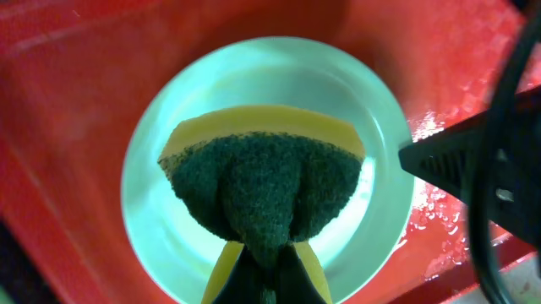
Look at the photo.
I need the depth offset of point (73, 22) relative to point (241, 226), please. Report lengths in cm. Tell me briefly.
That's about 7.7 cm.
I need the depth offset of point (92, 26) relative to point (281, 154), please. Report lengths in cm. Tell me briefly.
That's about 8.4 cm.
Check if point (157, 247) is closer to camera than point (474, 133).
no
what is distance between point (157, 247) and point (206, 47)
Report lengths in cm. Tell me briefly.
Around 13.1 cm.
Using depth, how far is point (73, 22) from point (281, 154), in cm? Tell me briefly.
15.7 cm
